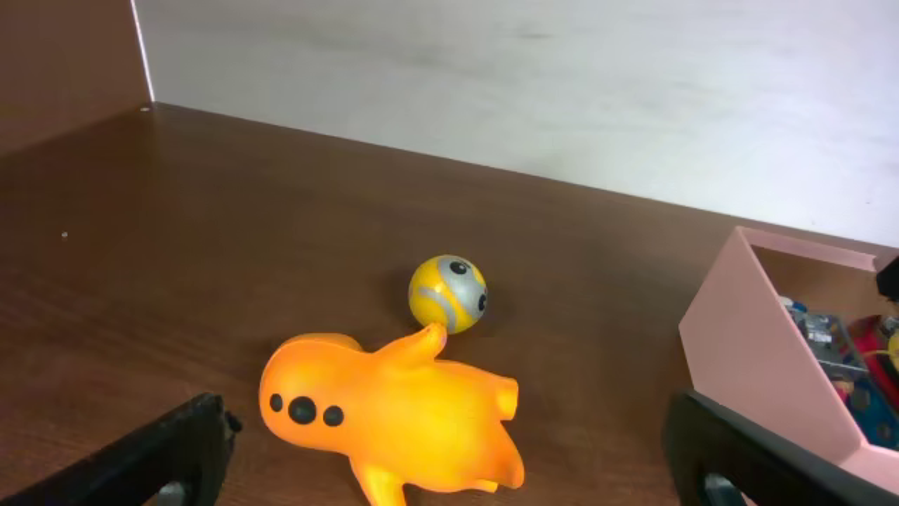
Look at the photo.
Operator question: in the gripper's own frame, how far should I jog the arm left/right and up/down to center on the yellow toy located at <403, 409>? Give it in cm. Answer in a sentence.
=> Aligning the claw with the yellow toy located at <403, 409> in the gripper's own frame takes 2.3 cm left and 9.4 cm down.
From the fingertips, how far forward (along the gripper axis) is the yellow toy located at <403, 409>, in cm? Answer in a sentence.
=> The gripper's remaining advance to be level with the yellow toy located at <403, 409> is 9.5 cm.
